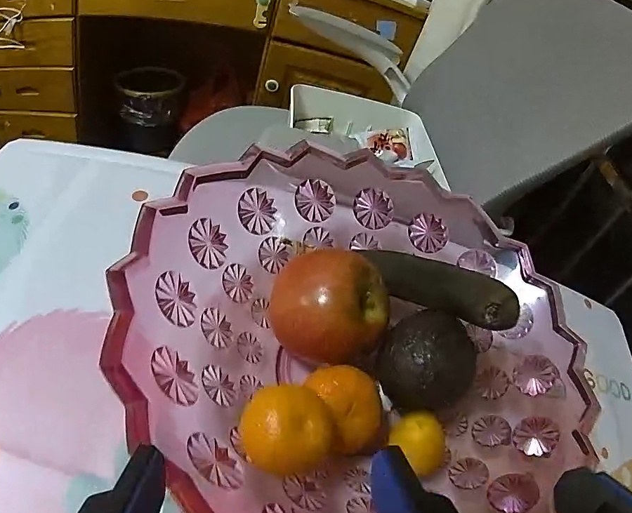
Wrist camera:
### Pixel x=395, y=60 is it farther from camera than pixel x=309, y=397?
yes

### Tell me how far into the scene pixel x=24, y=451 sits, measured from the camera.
Roughly 16.5 cm from the viewpoint.

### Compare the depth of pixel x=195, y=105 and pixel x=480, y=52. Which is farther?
Pixel x=195, y=105 is further.

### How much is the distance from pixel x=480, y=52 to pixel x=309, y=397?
My estimate is 67.6 cm.

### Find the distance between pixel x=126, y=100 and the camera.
Roughly 121.4 cm from the viewpoint.

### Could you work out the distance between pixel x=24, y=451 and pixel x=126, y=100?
I'd say 128.4 cm.

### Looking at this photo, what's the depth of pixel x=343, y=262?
The depth is 22.4 cm.

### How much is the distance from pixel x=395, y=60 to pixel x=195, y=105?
approx 72.8 cm

